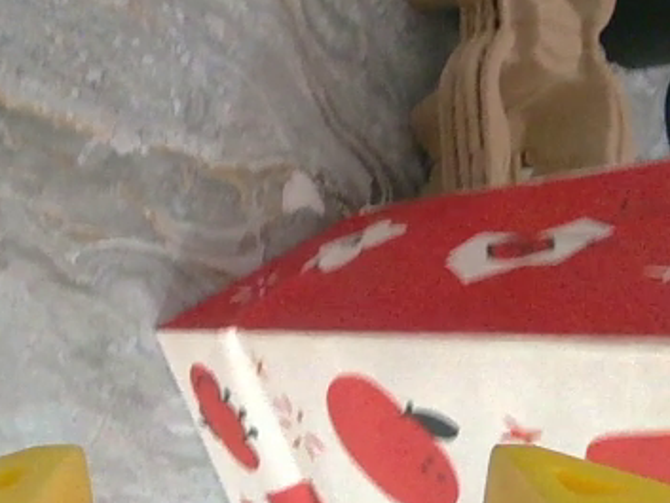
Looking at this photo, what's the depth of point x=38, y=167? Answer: 0.237 m
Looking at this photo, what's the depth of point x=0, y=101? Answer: 0.230 m
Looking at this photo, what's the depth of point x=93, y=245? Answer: 0.247 m
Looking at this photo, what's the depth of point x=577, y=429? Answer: 0.143 m
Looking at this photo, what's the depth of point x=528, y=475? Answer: 0.082 m
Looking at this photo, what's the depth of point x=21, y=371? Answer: 0.230 m
